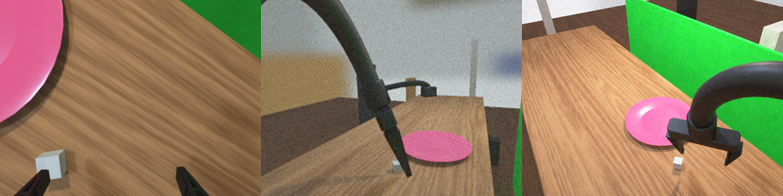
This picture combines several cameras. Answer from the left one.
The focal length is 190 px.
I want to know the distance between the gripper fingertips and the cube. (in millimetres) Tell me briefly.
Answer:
71 millimetres in a straight line.
